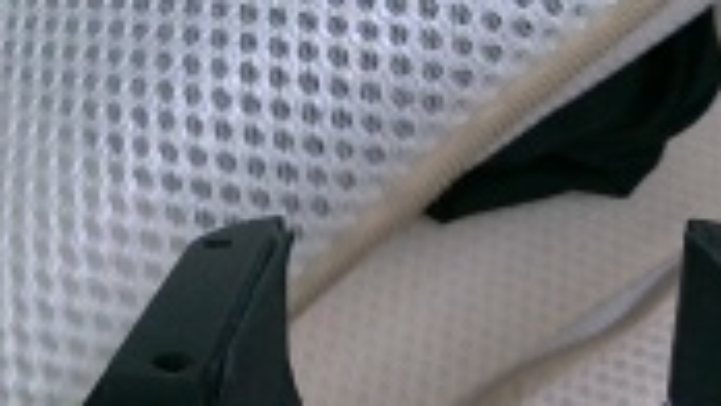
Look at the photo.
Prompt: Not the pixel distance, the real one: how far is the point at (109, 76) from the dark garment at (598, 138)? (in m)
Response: 0.097m

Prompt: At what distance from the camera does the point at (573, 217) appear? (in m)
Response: 0.201m

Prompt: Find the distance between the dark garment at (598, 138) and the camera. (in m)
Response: 0.187m

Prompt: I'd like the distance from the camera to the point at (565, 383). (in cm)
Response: 17.6cm

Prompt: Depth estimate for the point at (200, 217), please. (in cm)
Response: 13.4cm

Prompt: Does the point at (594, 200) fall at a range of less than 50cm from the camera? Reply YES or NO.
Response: YES

